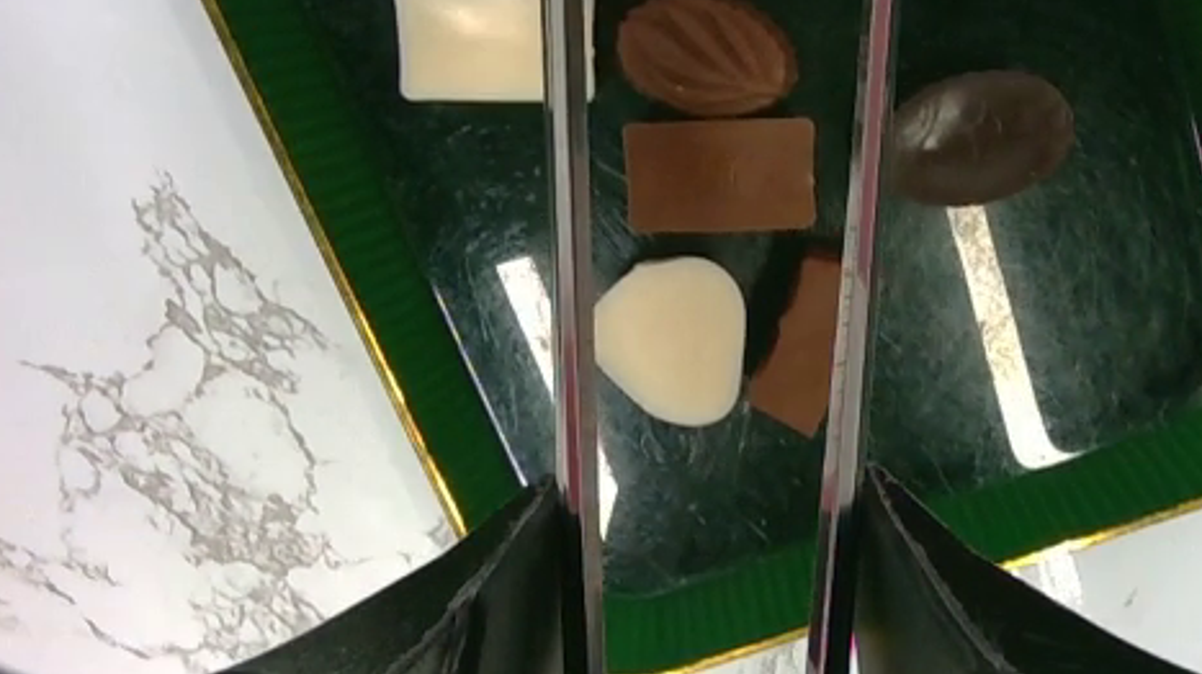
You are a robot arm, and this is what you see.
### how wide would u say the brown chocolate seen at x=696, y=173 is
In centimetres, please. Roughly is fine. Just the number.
2

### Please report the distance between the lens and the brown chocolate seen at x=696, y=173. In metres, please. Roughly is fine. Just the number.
0.19

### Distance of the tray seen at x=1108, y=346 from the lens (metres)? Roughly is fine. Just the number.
0.22

